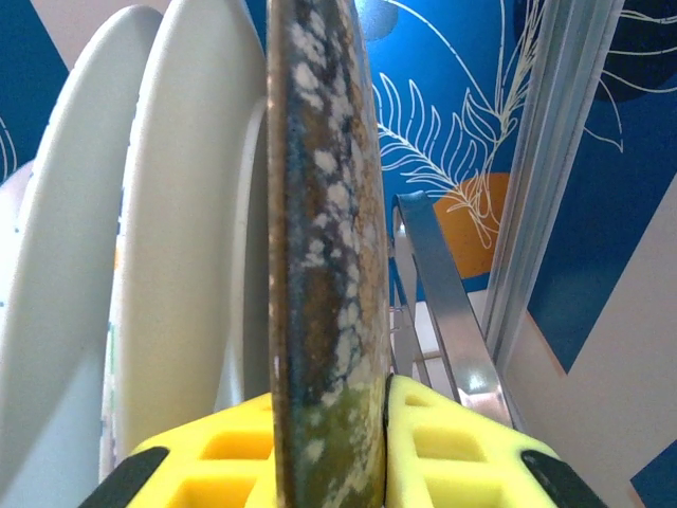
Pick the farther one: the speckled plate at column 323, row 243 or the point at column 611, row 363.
the point at column 611, row 363
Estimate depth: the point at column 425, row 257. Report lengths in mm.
approximately 230 mm
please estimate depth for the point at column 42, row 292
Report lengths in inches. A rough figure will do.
approximately 3 in
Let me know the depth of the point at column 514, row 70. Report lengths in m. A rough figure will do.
approximately 0.36 m
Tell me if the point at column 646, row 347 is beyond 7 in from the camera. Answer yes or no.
yes
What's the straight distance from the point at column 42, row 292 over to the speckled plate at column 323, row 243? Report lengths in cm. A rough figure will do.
approximately 6 cm
